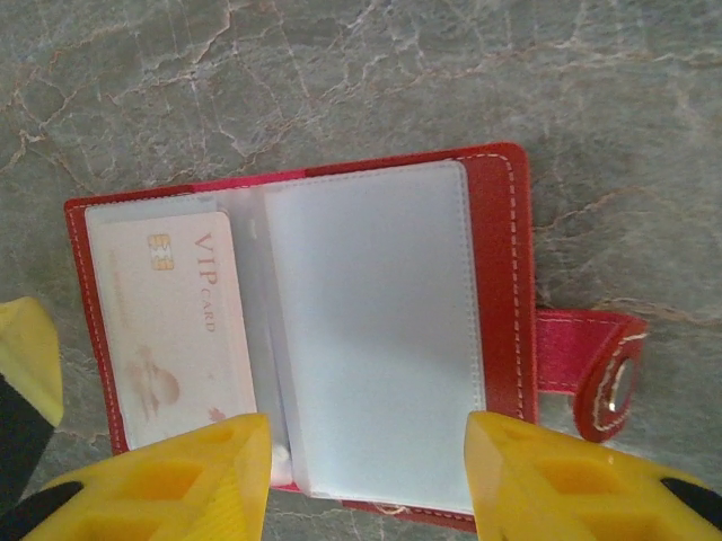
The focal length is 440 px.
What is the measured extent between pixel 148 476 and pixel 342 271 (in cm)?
6.3

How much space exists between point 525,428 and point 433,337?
0.114 ft

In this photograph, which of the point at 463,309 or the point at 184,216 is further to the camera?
the point at 184,216

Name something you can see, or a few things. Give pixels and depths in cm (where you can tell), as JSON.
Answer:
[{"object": "pale pink vip card", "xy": [169, 321], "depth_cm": 14.3}, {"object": "clear glossy plastic sleeve", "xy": [372, 327]}]

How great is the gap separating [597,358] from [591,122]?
5.4 cm

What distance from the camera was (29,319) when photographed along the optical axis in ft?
0.44

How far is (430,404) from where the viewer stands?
0.12 meters

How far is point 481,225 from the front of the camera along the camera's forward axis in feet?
0.34

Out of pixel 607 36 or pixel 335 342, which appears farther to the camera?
pixel 335 342

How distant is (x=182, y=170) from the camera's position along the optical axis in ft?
0.48

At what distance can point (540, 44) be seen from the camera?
0.10 meters

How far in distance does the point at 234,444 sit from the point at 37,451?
8.8 cm

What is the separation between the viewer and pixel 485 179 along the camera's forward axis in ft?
0.33

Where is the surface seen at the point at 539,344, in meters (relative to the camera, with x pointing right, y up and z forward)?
(0.042, -0.019, 0.105)

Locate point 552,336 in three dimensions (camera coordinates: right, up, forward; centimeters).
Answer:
(4.4, -1.6, 10.4)

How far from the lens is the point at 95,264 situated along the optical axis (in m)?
0.15

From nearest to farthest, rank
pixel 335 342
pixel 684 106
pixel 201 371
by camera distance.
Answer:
pixel 684 106 → pixel 335 342 → pixel 201 371

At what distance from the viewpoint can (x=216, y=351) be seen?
13.8 cm
